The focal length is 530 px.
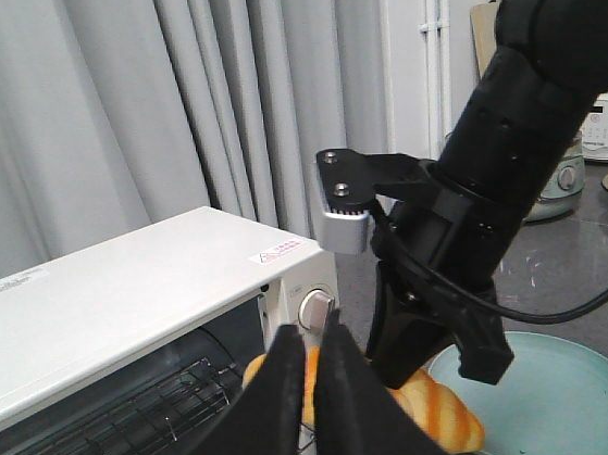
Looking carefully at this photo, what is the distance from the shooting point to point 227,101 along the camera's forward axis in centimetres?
78.5

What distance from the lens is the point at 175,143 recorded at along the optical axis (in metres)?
0.753

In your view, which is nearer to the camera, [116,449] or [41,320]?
[41,320]

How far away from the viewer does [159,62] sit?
2.321 feet

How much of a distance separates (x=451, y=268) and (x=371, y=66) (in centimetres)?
74.2

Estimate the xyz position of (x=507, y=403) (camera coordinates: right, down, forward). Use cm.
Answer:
(19.8, 17.1, 52.9)

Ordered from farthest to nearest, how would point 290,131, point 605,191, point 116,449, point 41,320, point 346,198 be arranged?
point 605,191, point 290,131, point 116,449, point 41,320, point 346,198

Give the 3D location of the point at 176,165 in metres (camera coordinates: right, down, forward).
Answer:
(-0.181, -0.089, 0.765)

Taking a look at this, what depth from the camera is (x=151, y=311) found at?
39.3 centimetres

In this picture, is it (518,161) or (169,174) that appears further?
(169,174)

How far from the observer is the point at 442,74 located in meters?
1.054

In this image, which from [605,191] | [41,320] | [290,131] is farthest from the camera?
[605,191]

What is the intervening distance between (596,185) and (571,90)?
35.45 inches

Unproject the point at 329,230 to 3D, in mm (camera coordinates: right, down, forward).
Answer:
(12, 2, 257)

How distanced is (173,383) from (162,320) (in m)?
0.194

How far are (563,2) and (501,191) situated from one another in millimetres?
87

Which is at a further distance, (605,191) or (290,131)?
(605,191)

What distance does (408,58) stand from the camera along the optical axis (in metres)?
0.996

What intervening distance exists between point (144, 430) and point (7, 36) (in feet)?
1.415

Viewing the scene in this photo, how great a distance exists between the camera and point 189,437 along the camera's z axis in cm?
51.1

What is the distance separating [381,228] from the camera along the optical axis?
0.920ft

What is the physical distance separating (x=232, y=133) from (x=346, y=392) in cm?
74.5

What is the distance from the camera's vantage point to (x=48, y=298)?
1.424ft
